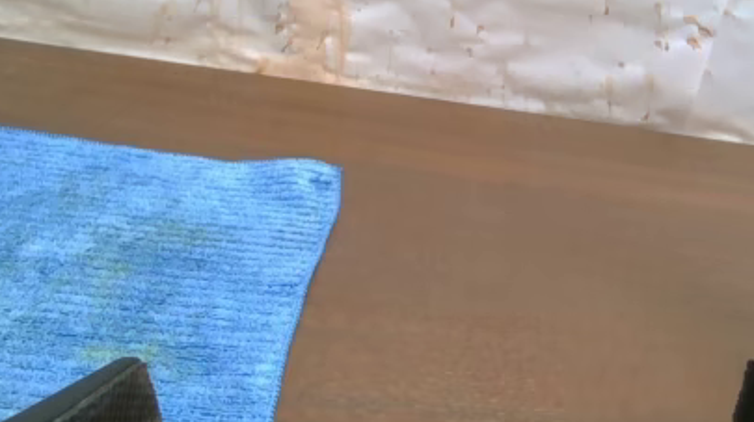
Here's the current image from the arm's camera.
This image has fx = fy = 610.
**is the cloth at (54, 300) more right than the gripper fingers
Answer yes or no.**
no

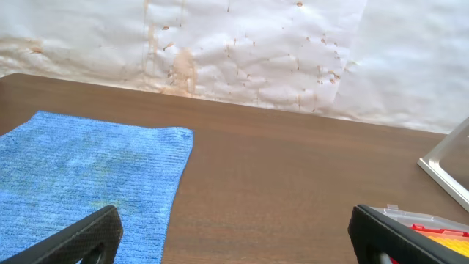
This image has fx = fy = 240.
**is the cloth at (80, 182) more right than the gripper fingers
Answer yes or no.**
no

